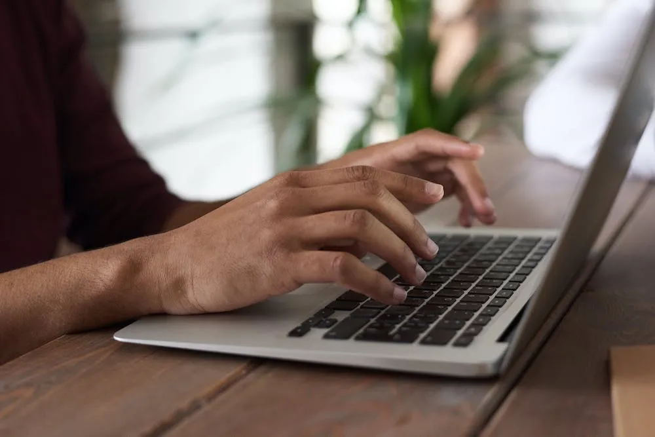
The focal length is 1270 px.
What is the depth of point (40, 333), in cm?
93.2
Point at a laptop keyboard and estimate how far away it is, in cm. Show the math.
Position in the image: (439, 295)
Edge pixels: (288, 335), (553, 242)
Size in the image = sqrt((553 - 288)**2 + (335 - 242)**2) = 281 px
Real size ~ 20.0 cm
Distance = focal length * real size / size in the image = 1270 * 20.0 / 281 = 90.4 cm
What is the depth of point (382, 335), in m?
0.83
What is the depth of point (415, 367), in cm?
79.1
